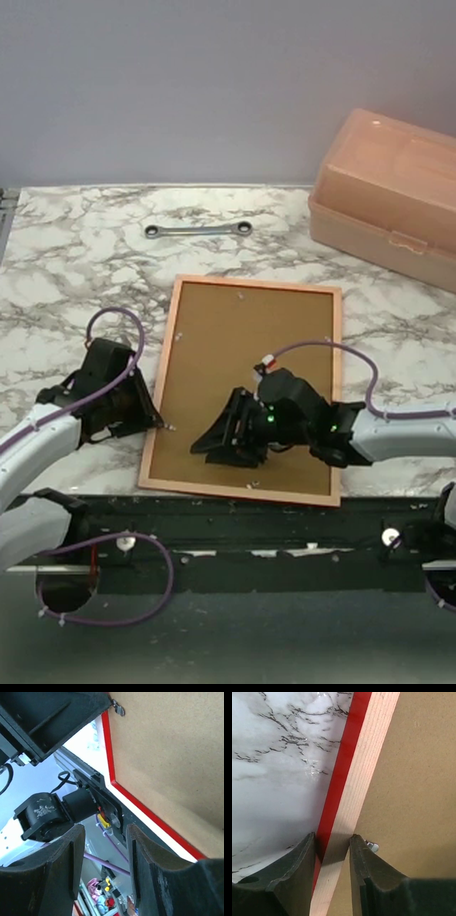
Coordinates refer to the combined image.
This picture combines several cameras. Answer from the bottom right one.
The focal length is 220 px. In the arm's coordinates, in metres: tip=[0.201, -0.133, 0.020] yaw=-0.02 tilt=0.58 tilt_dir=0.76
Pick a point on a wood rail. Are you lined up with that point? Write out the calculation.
Wood rail: pixel (368, 759)
Going straight down, the gripper lands at: (334, 839)
Error right in the picture ≈ 0.019 m
Error up in the picture ≈ 0.054 m
Picture right, in the arm's axes = (cos(yaw), sin(yaw)) = (cos(-0.02), sin(-0.02)) = (1.000, -0.020)
Picture up, in the arm's axes = (-sin(yaw), cos(yaw)) = (0.020, 1.000)
Move = error right × picture right + error up × picture up = 0.019 × (1.000, -0.020) + 0.054 × (0.020, 1.000) = (0.020, 0.054) m
Goal = tip + move = (0.201, -0.133) + (0.020, 0.054) = (0.221, -0.079) m
Length of the move = √(0.020² + 0.054²) = 0.058 m
Lined up (within 0.02 m)? 0.058 ≥ 0.02, so no
